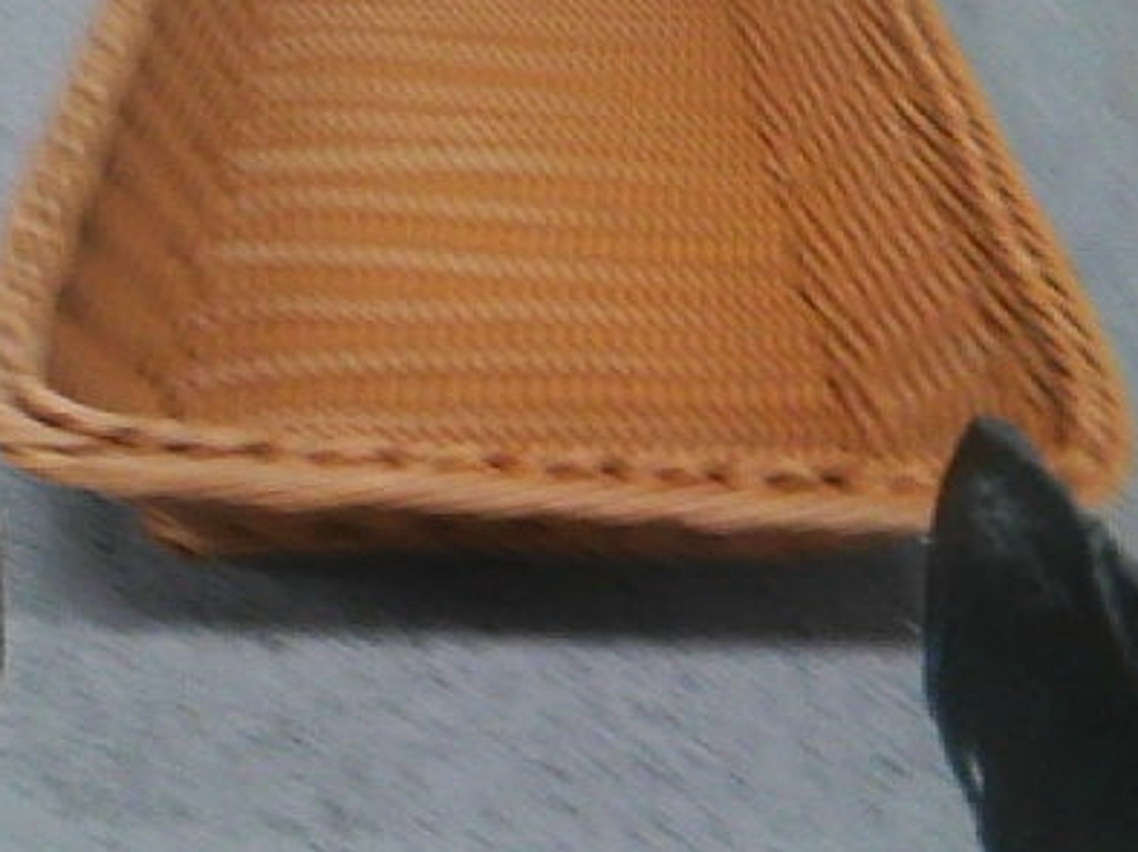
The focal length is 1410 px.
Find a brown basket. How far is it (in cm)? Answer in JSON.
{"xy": [521, 177], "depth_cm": 43.5}
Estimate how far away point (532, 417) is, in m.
0.36
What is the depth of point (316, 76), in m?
0.46
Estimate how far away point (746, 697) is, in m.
0.32
